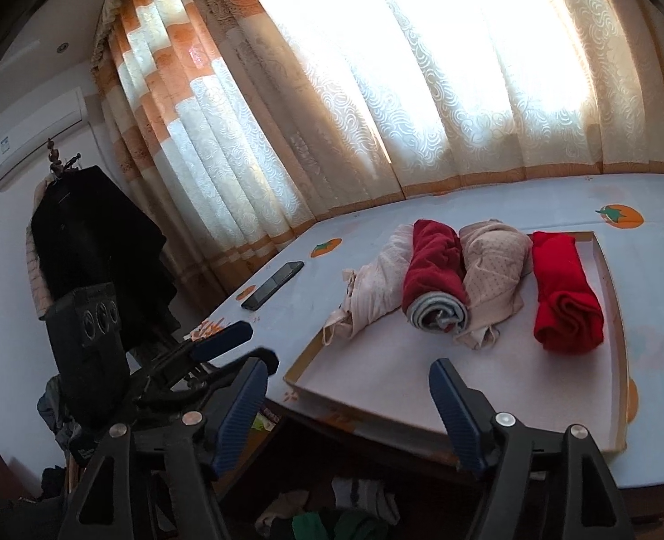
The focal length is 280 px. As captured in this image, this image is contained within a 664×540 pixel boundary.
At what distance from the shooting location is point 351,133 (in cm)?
61.9

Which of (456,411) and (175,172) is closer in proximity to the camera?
(456,411)

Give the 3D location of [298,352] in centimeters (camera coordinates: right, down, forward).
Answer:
(-4.4, 10.5, 34.6)

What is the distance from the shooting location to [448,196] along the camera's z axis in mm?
567

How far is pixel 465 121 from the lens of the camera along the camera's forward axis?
0.462 metres

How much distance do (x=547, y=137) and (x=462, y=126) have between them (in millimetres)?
181

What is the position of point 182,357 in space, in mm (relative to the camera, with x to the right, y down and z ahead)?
(-129, 73, 206)

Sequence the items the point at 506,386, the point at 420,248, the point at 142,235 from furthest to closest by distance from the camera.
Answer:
1. the point at 142,235
2. the point at 420,248
3. the point at 506,386

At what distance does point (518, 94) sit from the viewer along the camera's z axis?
35.5cm

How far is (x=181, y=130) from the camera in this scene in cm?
90.3

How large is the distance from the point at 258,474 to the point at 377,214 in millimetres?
600

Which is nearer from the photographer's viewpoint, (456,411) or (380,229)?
(456,411)

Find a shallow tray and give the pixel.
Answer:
(615, 339)

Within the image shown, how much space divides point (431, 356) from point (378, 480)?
0.585 feet

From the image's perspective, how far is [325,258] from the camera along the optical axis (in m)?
0.578

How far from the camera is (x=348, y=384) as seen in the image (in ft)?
0.855

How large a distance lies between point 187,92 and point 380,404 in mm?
1094

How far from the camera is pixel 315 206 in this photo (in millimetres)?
850
